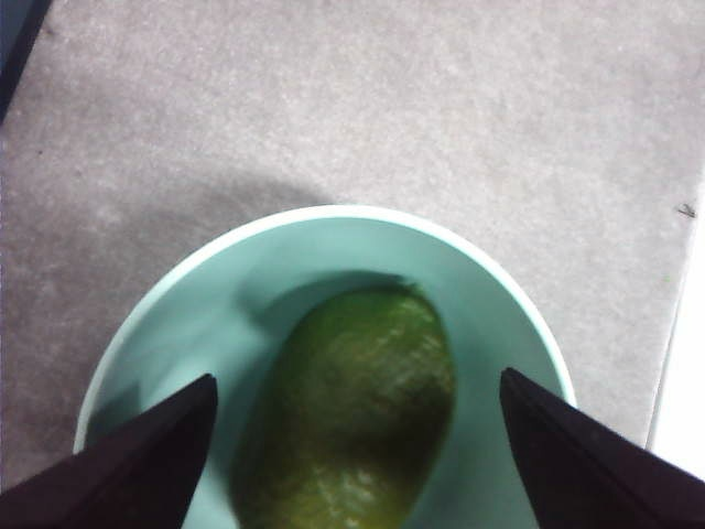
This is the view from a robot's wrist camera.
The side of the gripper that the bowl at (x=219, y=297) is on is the left.
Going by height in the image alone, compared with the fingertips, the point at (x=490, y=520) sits lower.
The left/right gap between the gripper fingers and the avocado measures 3 millimetres to the left.
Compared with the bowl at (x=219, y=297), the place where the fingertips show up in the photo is lower.
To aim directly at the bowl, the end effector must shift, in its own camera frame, up.
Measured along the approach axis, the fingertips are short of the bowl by 27 millimetres.
